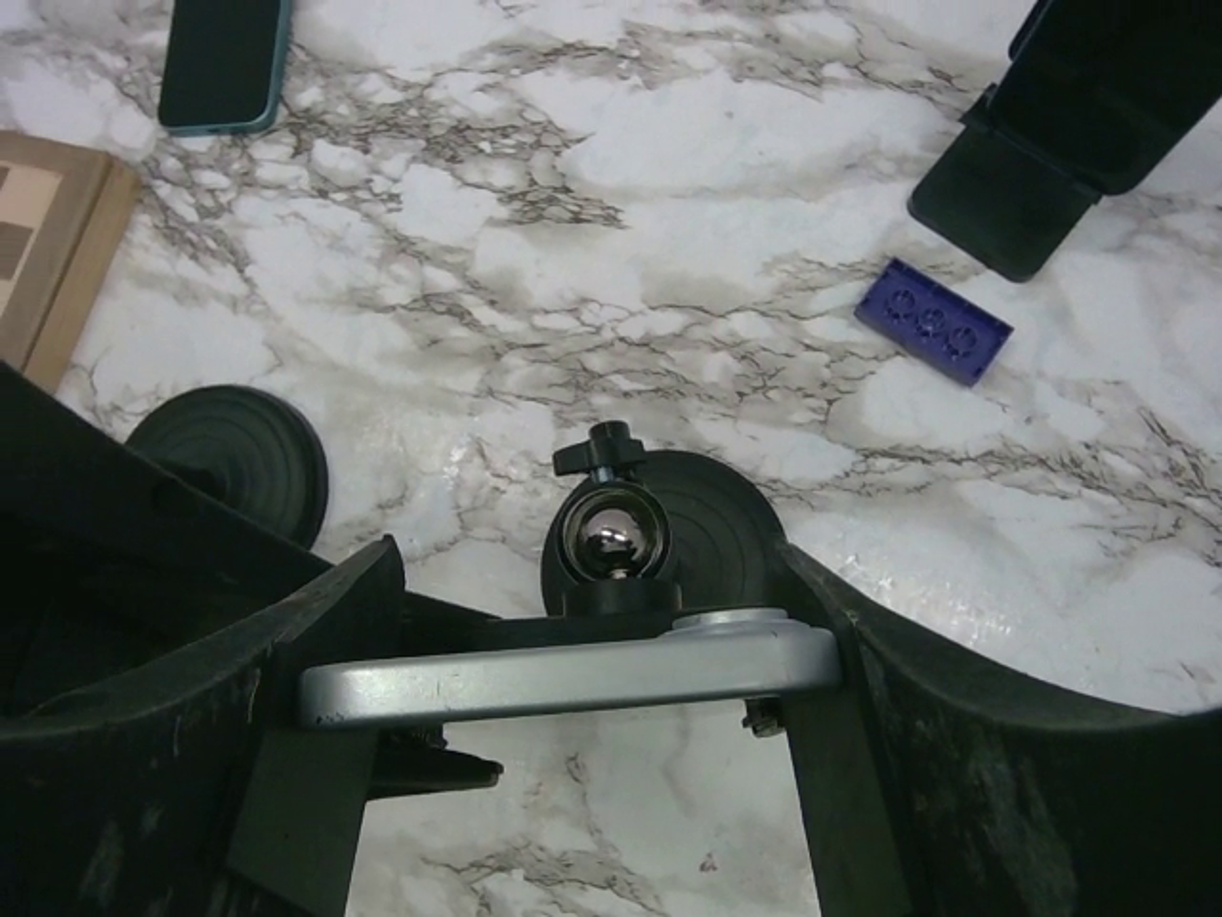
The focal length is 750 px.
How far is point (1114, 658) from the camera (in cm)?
31.7
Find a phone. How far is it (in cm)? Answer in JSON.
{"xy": [222, 75], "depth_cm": 42.3}
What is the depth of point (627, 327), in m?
0.373
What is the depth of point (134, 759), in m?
0.067
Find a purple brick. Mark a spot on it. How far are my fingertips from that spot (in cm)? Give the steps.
Where the fingertips would meet: at (585, 562), depth: about 14.9 cm
Purple brick: at (944, 329), depth: about 34.2 cm
Forward = object depth - fingertip depth = 34.2 - 14.9 = 19.3 cm
Right of the fingertips: about 15.7 cm
Down from the fingertips: about -8.1 cm
Distance = sqrt(forward^2 + right^2 + down^2) = sqrt(19.3^2 + 15.7^2 + (-8.1)^2) = 26.2 cm
